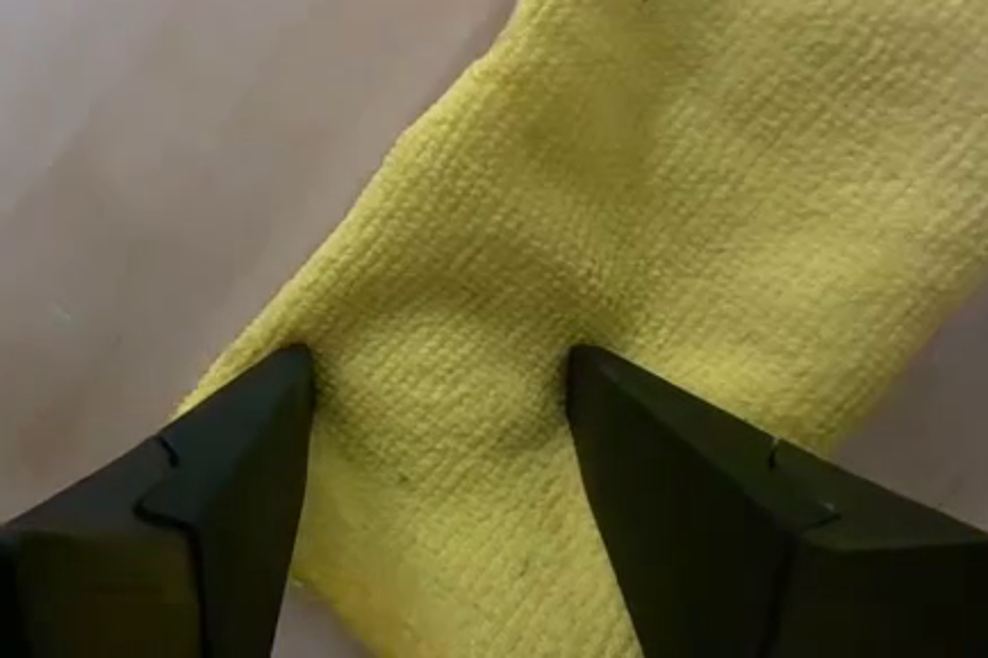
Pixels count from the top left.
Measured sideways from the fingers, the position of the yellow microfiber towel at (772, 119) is 48 millimeters right.
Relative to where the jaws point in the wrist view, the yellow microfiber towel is 37 millimeters up.
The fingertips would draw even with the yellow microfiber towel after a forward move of 14 millimeters.
